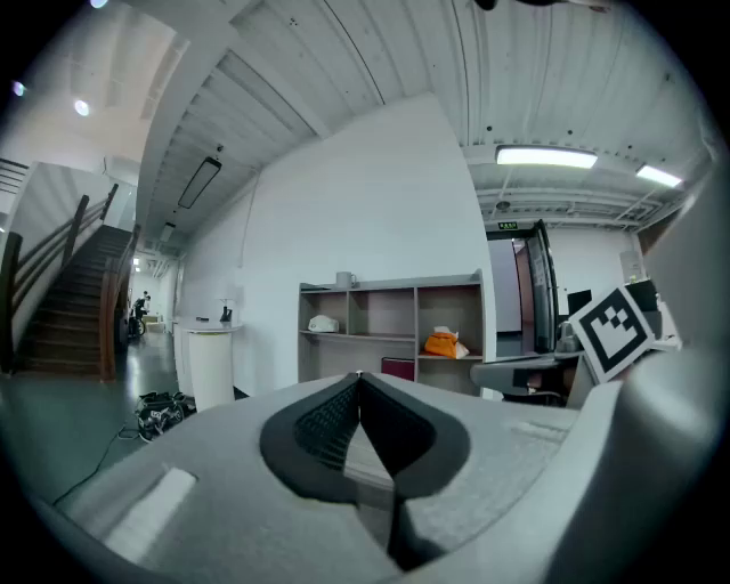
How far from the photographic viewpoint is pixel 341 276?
86.0cm

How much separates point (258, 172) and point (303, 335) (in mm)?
2167

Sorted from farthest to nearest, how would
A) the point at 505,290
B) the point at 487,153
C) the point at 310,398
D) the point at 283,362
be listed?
1. the point at 505,290
2. the point at 487,153
3. the point at 283,362
4. the point at 310,398

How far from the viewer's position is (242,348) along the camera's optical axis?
4.480ft

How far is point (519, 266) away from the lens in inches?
116.13

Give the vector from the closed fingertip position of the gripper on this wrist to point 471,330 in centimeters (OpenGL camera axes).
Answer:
(46.0, -12.1, -55.7)

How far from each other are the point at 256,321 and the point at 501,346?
13.514 ft

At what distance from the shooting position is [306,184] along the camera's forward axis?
126.1cm

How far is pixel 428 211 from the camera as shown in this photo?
822 millimetres

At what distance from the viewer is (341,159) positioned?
3.732 feet

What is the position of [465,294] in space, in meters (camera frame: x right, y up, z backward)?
(0.450, -0.020, -0.695)

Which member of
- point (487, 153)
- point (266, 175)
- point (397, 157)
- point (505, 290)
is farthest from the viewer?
point (505, 290)

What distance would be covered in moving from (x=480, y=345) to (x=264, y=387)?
5.009ft

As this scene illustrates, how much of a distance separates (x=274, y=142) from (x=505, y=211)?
3402 mm

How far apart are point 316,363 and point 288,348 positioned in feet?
0.89

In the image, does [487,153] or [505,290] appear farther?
[505,290]

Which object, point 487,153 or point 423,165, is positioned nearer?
point 423,165

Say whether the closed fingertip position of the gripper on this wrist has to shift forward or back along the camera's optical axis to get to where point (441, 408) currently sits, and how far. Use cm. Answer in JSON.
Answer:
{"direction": "back", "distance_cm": 4.7}

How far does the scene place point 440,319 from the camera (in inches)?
28.63

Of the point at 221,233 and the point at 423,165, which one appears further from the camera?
the point at 221,233

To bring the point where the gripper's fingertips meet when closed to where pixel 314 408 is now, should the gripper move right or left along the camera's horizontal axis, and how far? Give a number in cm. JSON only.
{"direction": "left", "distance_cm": 3.0}

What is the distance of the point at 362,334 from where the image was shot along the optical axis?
78.7cm

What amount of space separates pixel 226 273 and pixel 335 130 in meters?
1.90

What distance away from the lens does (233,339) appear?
4.773ft

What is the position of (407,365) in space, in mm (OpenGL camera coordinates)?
(200, -344, -736)

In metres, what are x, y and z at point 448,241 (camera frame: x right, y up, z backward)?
(0.410, 0.237, -0.766)

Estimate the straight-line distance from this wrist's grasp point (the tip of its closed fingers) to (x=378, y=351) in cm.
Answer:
78.3
